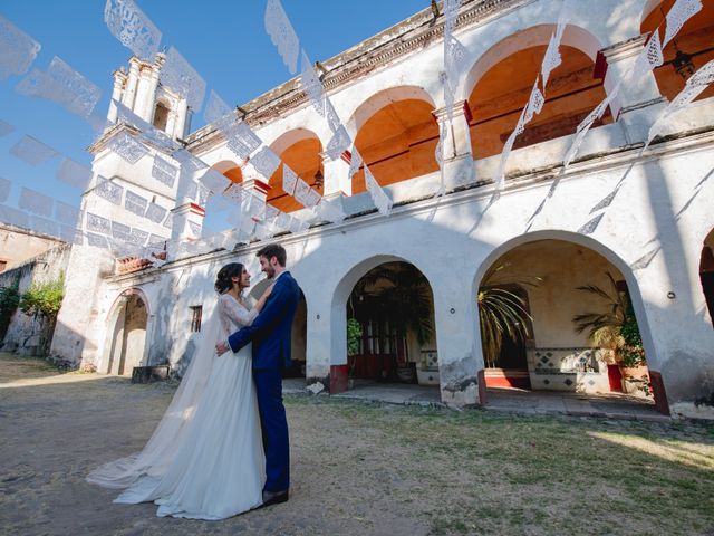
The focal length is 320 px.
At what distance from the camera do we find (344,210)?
7312mm

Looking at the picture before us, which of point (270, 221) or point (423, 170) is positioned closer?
point (270, 221)

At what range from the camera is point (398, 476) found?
2.51 m

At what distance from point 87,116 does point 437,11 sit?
23.6 ft

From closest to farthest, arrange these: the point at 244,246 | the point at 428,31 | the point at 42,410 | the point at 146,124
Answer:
the point at 146,124 < the point at 42,410 < the point at 428,31 < the point at 244,246

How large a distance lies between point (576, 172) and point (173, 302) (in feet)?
35.3

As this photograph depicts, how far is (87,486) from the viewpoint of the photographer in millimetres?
2221

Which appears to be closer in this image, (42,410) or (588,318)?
(42,410)

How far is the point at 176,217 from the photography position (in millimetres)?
10508

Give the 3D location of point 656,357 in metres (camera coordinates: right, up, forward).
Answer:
(4.01, -1.20, 4.32)

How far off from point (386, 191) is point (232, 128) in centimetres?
371

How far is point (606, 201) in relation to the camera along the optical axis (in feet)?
16.1

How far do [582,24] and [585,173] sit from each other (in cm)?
301

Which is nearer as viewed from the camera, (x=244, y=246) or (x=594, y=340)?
(x=594, y=340)

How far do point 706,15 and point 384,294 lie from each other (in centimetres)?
938

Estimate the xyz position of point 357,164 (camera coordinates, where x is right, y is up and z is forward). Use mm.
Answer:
(9, 1624, 5078)

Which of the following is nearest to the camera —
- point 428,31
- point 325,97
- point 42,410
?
point 325,97

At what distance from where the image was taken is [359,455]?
3035 mm

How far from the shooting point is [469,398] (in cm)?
527

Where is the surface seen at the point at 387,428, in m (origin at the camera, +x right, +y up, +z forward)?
(0.39, -2.03, 4.09)

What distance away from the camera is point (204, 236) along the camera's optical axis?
10.1m

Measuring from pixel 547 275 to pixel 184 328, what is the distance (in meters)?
10.1

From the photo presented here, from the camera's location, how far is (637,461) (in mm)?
2809
